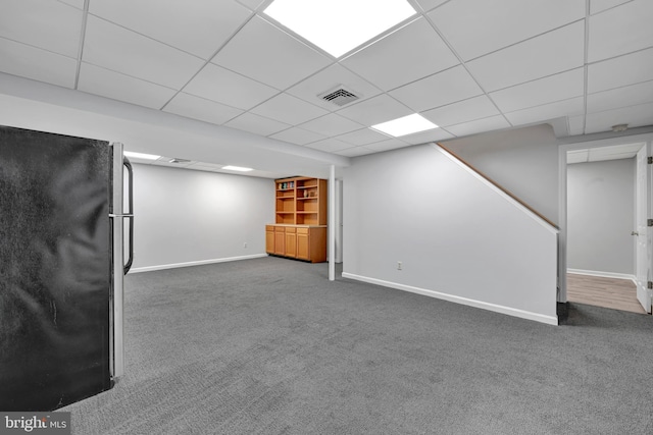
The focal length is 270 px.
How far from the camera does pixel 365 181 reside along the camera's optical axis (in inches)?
200

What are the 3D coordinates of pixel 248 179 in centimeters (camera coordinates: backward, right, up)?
(-798, -230, 111)

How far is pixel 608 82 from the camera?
2275 millimetres

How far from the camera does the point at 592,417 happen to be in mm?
1649

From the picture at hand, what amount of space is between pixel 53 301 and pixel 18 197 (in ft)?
2.17

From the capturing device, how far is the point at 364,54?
1944 millimetres

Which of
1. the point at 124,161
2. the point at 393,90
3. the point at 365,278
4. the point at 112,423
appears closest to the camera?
the point at 112,423

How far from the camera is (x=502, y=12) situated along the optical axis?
1537 mm

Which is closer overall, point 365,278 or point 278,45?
point 278,45

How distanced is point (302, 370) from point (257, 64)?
242 cm

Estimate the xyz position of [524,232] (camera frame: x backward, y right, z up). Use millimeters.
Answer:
(-3385, 2486, -192)

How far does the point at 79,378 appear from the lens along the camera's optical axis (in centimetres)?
178

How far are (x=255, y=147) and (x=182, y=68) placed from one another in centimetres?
174

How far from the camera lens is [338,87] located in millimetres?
2402

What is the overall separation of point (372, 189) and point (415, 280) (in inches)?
68.5

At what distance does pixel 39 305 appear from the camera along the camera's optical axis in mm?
1645

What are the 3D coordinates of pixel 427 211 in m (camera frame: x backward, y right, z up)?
(-4.23, 1.57, 0.10)

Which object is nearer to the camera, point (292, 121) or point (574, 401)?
point (574, 401)

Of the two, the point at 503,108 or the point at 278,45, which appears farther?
the point at 503,108

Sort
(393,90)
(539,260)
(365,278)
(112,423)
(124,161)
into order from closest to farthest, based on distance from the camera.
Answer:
1. (112,423)
2. (124,161)
3. (393,90)
4. (539,260)
5. (365,278)

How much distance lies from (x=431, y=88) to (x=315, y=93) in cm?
105

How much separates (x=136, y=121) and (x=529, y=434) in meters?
4.08

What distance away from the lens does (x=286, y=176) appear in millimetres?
8203
